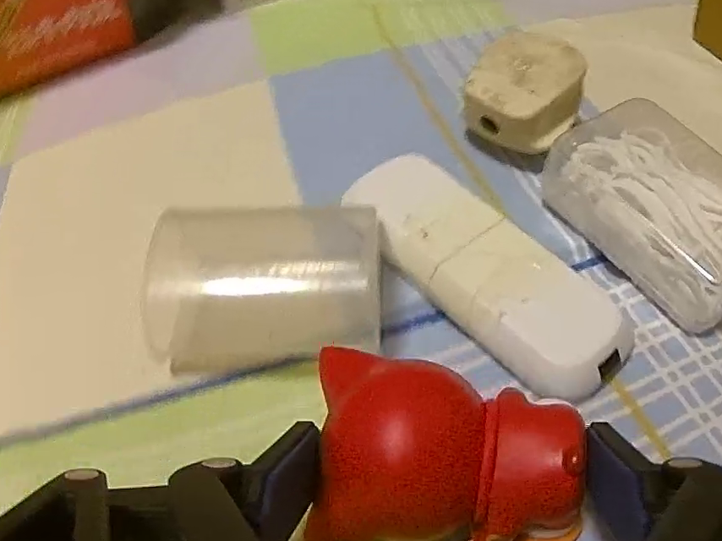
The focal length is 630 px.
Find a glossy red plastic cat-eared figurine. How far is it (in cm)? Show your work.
Pixel: (419, 460)
Opposite edges: (320, 448), (584, 490)
Apparent size = √((584 - 320)² + (490 - 448)²) = 267 px
Actual size ≈ 6.0 cm
Distance = focal length · actual size / apparent size = 630 · 6.0 / 267 = 14.2 cm
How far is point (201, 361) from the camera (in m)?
0.185
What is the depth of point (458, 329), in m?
0.205
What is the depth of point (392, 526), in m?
0.131
